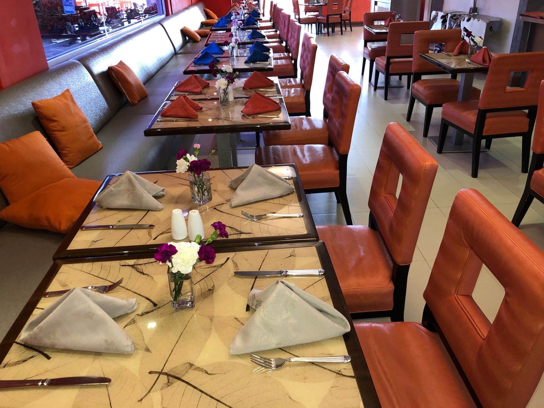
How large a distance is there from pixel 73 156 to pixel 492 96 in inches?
110

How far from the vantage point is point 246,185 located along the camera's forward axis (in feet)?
4.92

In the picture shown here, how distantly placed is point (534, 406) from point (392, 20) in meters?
5.20

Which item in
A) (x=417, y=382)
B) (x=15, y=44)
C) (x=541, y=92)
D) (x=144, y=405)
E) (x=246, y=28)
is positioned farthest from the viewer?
(x=246, y=28)

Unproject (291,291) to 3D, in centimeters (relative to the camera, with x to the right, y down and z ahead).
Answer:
(4, 20, 95)

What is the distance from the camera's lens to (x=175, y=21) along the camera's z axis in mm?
6352

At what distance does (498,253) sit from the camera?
917mm

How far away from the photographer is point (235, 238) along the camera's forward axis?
4.22ft

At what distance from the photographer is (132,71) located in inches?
148

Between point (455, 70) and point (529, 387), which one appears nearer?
point (529, 387)

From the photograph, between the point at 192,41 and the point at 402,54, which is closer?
the point at 402,54

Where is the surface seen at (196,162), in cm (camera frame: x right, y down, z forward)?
(-25, -14, 139)

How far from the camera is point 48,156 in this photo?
2.12m

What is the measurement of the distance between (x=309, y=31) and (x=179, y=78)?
735 cm

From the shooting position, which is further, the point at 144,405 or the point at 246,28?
the point at 246,28

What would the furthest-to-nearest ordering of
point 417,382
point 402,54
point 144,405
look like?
point 402,54, point 417,382, point 144,405

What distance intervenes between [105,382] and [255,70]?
2.98m

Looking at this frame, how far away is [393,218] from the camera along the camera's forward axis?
1.43 m

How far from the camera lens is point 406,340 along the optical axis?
121cm

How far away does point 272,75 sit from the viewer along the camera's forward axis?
4594 millimetres

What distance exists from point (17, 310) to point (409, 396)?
4.41 feet

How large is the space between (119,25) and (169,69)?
1048mm

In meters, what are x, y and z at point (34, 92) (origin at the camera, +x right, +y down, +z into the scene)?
(-1.38, -0.65, 2.45)
